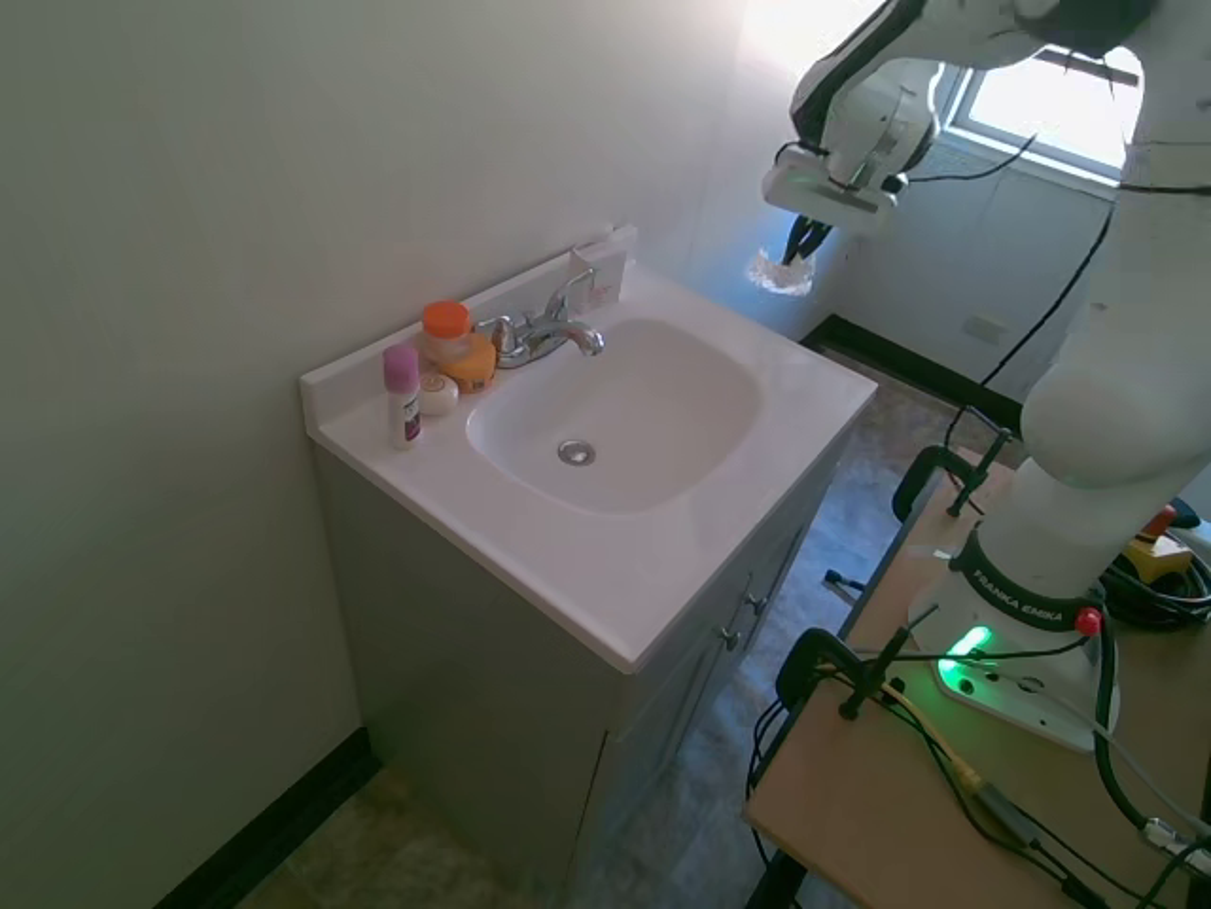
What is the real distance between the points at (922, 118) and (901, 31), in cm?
16.2
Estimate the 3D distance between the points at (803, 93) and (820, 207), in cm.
21.9
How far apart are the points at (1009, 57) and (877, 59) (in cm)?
13.3
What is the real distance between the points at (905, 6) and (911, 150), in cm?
19.5
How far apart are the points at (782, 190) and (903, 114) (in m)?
0.213
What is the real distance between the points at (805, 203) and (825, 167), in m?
0.060
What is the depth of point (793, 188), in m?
1.070
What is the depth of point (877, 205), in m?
1.089
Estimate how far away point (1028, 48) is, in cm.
69.4
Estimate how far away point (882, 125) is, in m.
0.890
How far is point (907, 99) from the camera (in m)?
0.887
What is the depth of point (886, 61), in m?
0.791
